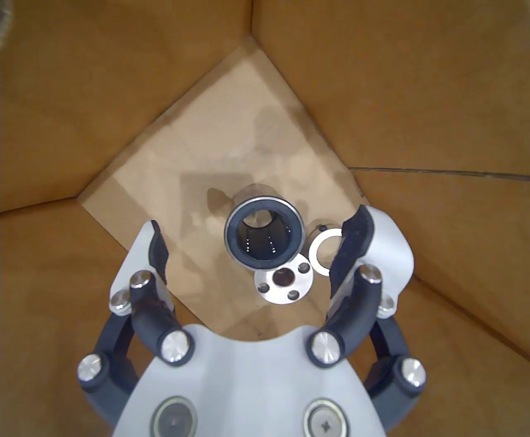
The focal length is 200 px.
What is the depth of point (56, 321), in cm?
11.0
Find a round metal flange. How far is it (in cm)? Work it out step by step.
Position in the image: (286, 284)
Edge pixels: (259, 293), (312, 271)
Size in pixels = sqrt((312 - 259)^2 + (293 - 271)^2) = 57 px
Physical size ≈ 5.4 cm
Distance from the camera = focal length * physical size / size in pixels = 200 * 5.4 / 57 = 18.9 cm
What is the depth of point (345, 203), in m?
0.19
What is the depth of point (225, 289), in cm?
20.9
